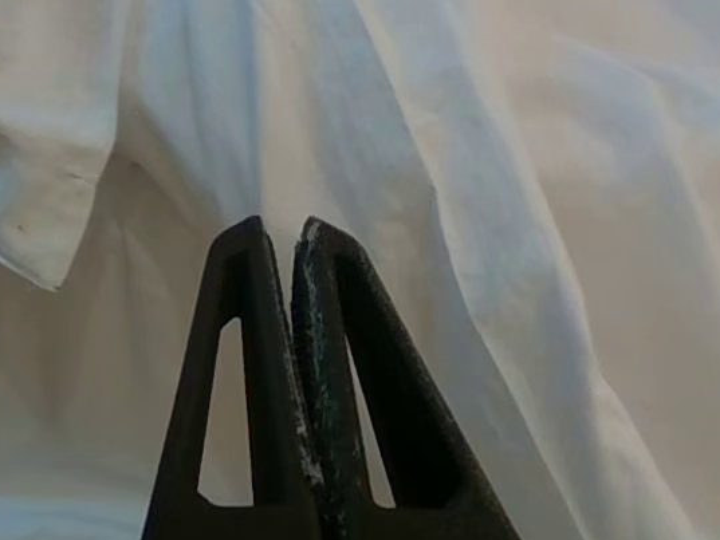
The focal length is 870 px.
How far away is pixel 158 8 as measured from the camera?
1.064ft

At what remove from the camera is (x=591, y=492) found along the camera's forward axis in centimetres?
27.4

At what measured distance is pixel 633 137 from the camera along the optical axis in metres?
0.299

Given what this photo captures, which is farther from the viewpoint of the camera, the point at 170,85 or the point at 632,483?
the point at 170,85

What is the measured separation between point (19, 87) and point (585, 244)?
0.693 ft

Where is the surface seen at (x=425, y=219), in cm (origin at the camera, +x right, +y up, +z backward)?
(2.0, 1.6, -28.1)

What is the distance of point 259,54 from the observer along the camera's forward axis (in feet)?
0.955

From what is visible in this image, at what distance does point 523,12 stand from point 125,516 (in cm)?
34.4

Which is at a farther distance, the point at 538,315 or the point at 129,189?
the point at 129,189

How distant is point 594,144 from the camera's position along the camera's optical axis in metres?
0.297

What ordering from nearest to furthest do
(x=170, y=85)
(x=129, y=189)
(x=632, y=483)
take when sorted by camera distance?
(x=632, y=483) < (x=170, y=85) < (x=129, y=189)

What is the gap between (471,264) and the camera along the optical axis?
0.277 m

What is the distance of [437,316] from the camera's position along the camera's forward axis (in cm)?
28.5

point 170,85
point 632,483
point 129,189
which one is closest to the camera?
point 632,483

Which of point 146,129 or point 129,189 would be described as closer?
point 146,129

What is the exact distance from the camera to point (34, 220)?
321mm

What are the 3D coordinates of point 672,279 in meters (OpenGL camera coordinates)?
(0.097, -0.003, -0.291)

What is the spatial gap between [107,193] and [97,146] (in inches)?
3.08

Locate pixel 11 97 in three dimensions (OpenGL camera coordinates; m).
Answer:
(-0.133, 0.066, -0.314)

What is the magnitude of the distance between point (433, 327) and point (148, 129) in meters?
0.135

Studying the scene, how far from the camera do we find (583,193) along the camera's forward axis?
0.952ft

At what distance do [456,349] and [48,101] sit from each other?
0.177 metres

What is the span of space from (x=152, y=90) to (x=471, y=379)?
15.9cm
